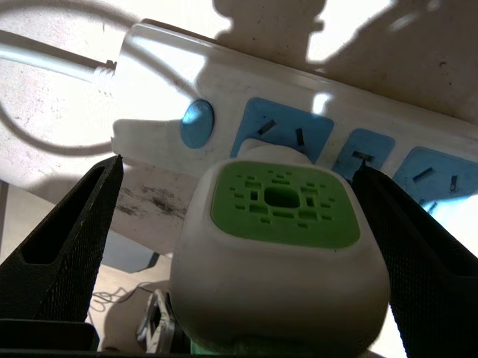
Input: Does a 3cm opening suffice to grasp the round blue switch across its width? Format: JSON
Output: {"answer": true}
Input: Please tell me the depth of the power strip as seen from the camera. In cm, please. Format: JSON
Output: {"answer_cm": 12.6}
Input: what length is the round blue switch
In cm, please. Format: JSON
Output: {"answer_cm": 2.0}
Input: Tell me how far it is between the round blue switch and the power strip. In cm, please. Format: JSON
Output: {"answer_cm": 5.8}
